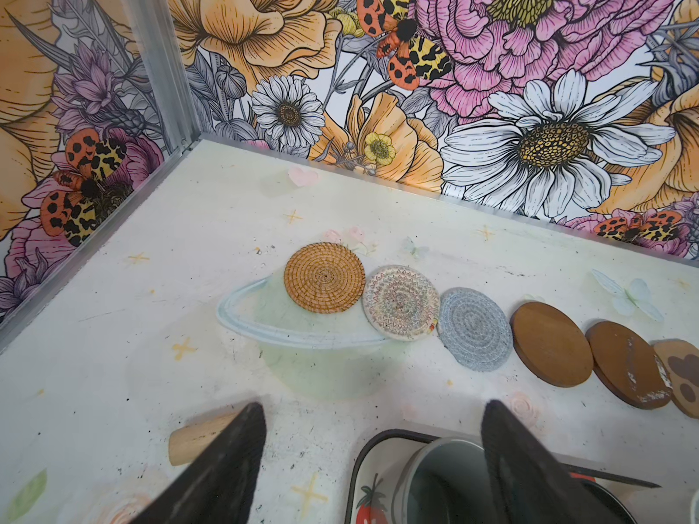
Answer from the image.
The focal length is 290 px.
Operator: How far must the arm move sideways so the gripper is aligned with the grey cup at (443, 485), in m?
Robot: 0.063 m right, approximately.
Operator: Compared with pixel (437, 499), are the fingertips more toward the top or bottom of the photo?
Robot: The fingertips are closer to the top edge than pixel (437, 499).
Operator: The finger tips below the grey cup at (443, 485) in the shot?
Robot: No.
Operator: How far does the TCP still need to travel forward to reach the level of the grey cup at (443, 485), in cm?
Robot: 8.5 cm.
